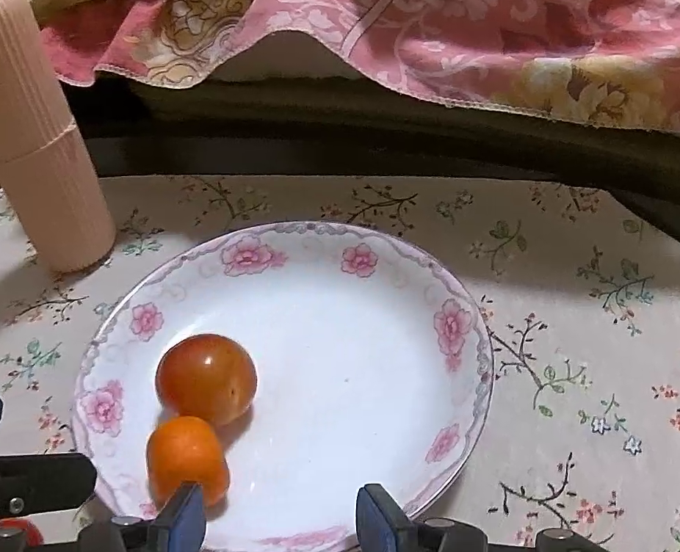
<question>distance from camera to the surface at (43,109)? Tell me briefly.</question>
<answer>It's roughly 260 millimetres from the lens.</answer>
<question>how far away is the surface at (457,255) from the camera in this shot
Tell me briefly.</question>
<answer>Approximately 305 millimetres.</answer>
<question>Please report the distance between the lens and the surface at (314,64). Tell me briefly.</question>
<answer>Approximately 305 millimetres.</answer>
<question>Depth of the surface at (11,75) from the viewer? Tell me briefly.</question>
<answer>Depth: 236 millimetres.</answer>
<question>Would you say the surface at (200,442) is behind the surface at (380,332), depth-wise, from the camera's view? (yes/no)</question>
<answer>No</answer>
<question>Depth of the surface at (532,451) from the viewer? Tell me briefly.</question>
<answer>Somewhere near 214 millimetres.</answer>
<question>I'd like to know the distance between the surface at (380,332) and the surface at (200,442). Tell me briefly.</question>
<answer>107 millimetres</answer>
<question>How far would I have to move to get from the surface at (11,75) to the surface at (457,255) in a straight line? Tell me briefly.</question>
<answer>Somewhere around 261 millimetres.</answer>
